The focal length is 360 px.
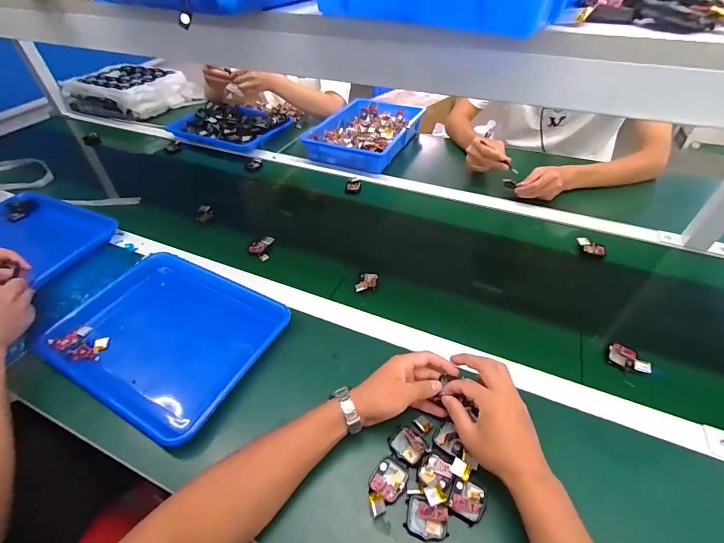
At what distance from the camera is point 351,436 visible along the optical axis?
45.4 cm

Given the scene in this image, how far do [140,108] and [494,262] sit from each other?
1.168 m

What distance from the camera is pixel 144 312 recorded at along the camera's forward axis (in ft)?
2.007

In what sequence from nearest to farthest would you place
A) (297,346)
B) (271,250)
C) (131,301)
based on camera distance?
(297,346)
(131,301)
(271,250)

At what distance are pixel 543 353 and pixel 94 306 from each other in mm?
744

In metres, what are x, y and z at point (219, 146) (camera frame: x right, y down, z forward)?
(-0.408, -0.359, 1.022)

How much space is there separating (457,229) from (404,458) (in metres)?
0.562

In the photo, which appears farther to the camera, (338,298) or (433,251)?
(433,251)

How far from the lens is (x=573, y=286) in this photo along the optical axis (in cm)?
77.9

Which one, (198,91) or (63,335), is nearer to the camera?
(63,335)

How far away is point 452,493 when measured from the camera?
406mm

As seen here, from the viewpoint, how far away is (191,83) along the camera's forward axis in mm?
1303

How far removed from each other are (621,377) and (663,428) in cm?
7.5

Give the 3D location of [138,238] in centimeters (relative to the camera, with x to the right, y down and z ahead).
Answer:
(-47.3, -7.0, 75.3)

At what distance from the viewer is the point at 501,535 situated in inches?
14.82

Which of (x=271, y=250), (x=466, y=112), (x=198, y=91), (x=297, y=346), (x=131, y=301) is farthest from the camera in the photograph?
(x=198, y=91)

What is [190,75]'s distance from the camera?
4.249ft

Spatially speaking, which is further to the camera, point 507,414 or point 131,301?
point 131,301

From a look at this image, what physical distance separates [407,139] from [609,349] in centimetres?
72.3

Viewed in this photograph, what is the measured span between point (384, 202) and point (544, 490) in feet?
2.150

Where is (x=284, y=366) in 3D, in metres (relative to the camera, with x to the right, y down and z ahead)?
(-0.119, 0.147, 0.549)

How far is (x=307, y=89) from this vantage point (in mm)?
1078

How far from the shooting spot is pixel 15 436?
48.6 cm
